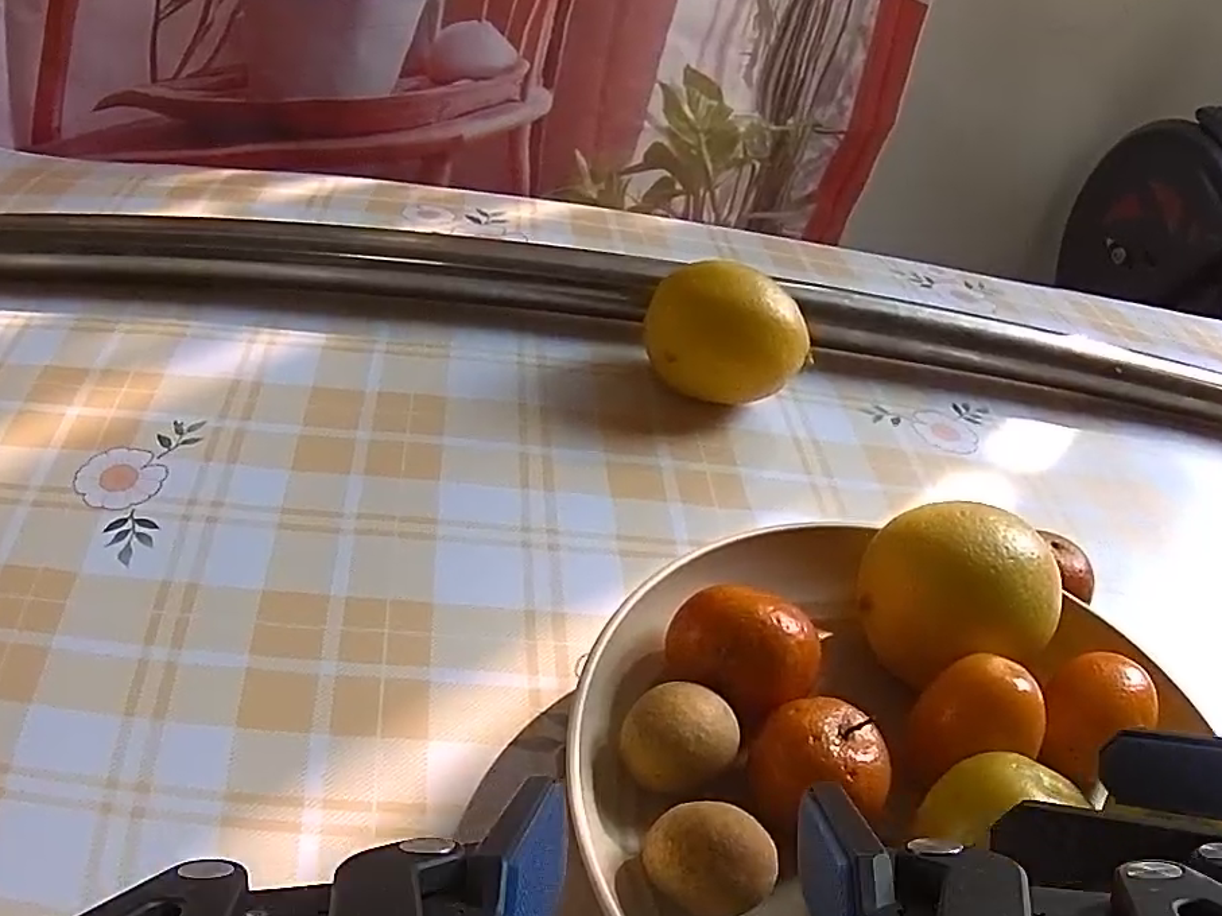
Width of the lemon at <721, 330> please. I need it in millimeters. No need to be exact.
Maybe 62mm.
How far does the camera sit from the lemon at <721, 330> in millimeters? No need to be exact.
Maybe 358mm.
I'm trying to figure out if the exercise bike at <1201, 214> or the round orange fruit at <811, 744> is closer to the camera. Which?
The round orange fruit, it seems.
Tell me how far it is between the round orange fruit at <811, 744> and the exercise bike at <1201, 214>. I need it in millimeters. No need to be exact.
Somewhere around 1287mm.
